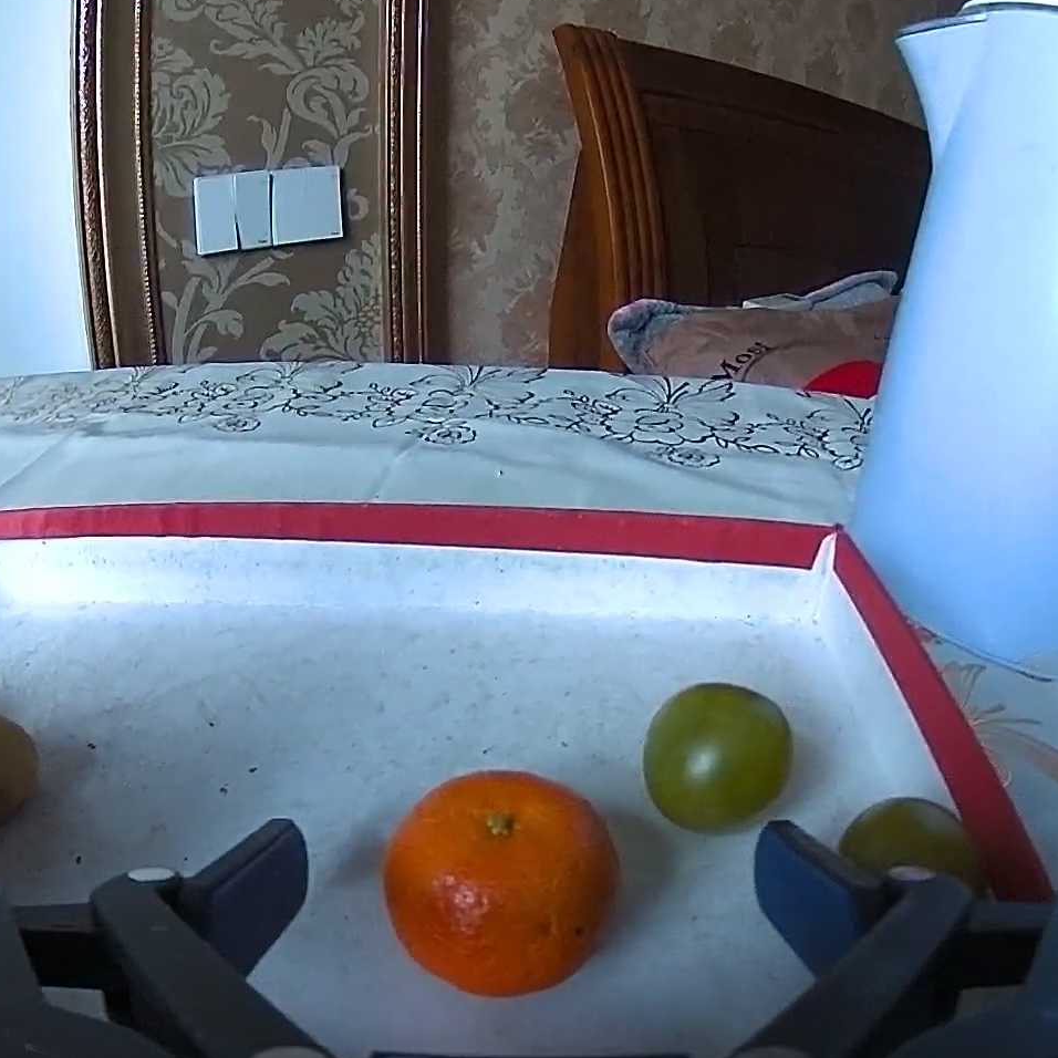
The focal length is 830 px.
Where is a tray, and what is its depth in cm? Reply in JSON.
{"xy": [208, 672], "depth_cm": 23.4}
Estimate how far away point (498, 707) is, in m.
0.224
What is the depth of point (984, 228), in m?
0.220
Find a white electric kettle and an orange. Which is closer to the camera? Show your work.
White electric kettle: at (1056, 457), depth ≈ 22.7 cm
Orange: at (502, 867), depth ≈ 13.6 cm
Comparison: 13.6 < 22.7
Closer to the camera: orange
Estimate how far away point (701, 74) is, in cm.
105.0
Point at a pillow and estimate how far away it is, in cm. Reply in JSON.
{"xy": [835, 352], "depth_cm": 97.5}
